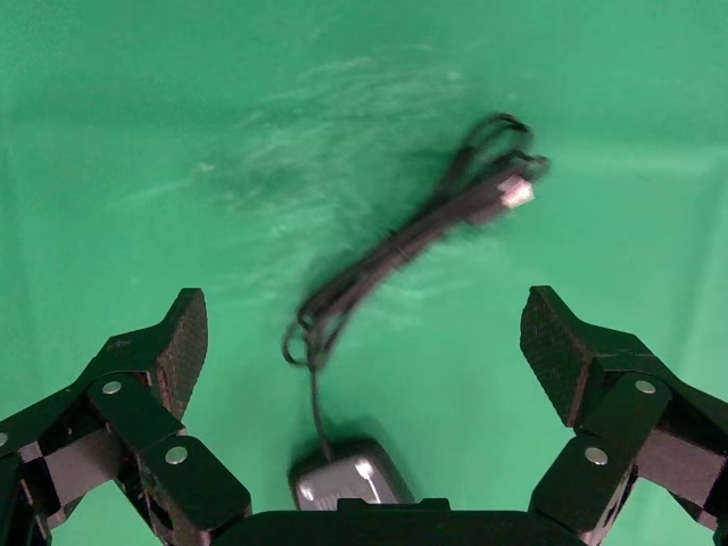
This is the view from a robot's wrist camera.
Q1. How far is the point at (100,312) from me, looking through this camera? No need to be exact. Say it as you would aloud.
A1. Nine inches

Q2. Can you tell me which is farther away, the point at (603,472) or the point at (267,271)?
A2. The point at (267,271)

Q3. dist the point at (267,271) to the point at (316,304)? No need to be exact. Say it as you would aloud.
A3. One inch

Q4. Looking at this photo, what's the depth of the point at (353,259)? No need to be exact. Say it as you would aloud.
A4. Nine inches

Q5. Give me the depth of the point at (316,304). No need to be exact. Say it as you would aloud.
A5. Nine inches

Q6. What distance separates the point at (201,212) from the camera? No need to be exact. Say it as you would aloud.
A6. Eight inches

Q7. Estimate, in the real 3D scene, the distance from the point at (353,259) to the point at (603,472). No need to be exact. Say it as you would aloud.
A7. Six inches

